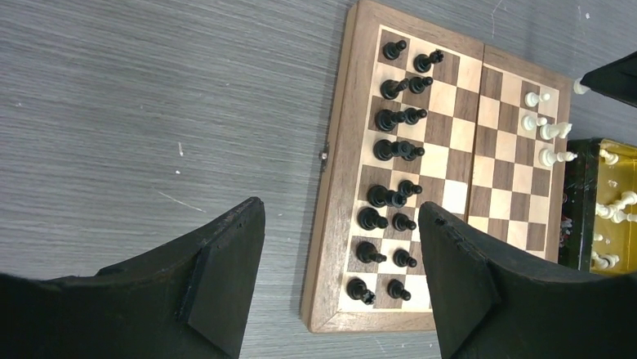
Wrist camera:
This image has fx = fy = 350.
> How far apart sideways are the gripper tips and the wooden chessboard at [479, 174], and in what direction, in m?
Right by 0.138 meters.
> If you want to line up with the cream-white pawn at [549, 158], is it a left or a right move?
Right.
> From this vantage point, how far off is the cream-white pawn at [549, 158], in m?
Approximately 0.390 meters.
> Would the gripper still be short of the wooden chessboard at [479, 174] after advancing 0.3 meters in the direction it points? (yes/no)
No.
